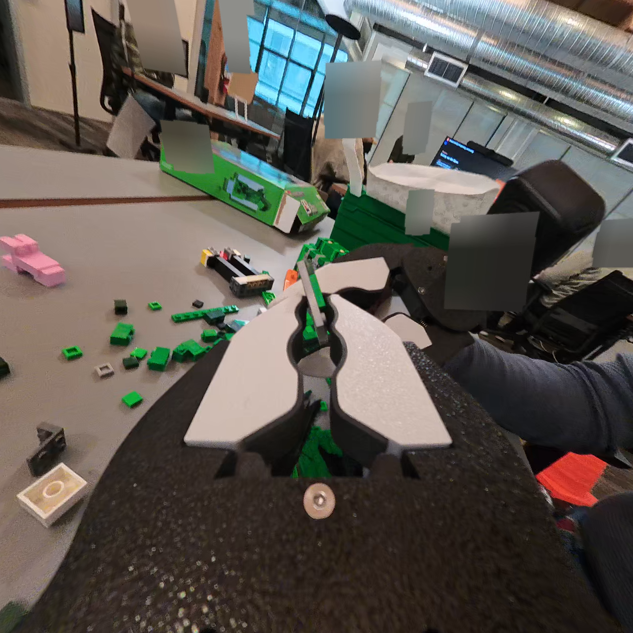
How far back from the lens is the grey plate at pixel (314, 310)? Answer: Roughly 0.12 m.
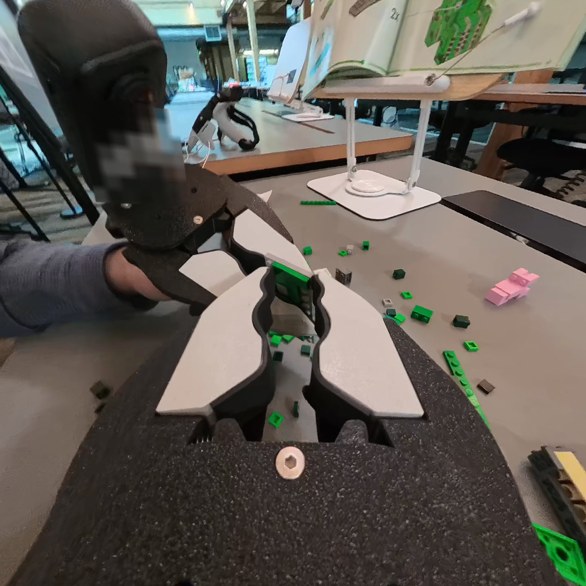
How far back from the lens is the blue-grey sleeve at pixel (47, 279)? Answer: Roughly 0.22 m.
